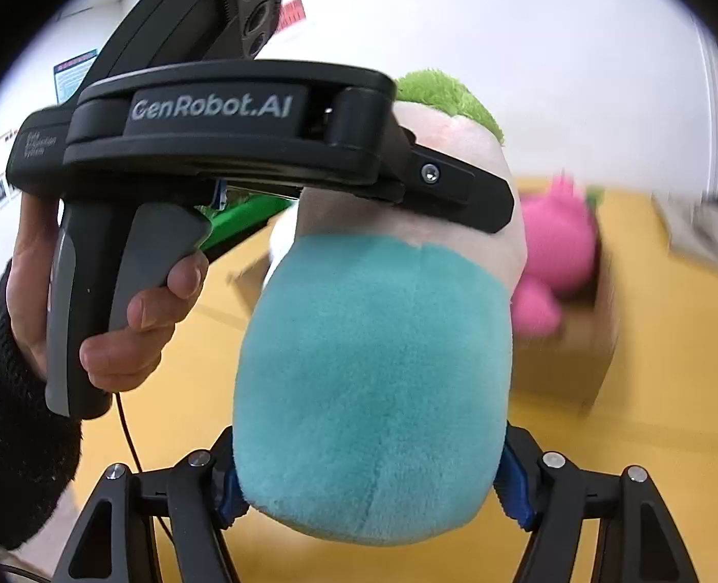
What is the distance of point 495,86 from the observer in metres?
0.669

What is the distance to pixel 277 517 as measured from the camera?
6.6 cm

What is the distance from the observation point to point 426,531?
0.209 feet

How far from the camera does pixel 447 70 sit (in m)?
0.711

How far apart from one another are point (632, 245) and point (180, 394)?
80.7 cm

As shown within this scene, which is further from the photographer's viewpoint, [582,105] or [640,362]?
[582,105]

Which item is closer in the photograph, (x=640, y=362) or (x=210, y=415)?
(x=640, y=362)

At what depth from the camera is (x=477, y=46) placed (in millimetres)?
622

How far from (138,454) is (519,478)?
0.433 meters

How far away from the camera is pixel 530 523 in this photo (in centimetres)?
5.6

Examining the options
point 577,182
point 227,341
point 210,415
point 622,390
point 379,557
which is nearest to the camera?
point 379,557

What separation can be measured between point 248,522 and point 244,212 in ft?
4.012

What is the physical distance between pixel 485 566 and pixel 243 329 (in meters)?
0.450

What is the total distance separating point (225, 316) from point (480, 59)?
0.893 metres

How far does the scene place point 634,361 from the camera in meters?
0.241

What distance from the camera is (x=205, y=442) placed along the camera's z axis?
11.80 inches

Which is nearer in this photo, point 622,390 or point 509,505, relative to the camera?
point 509,505

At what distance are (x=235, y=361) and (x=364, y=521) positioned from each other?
39.4cm

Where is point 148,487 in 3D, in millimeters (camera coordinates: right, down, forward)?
(-63, 55, 63)

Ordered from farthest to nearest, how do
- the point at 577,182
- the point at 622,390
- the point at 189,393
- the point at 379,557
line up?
the point at 577,182
the point at 189,393
the point at 622,390
the point at 379,557

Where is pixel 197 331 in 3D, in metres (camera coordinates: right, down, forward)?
(-0.291, 0.068, 0.509)

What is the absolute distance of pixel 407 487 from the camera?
6.5 cm

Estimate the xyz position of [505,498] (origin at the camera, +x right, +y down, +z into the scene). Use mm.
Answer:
(45, 64, 74)
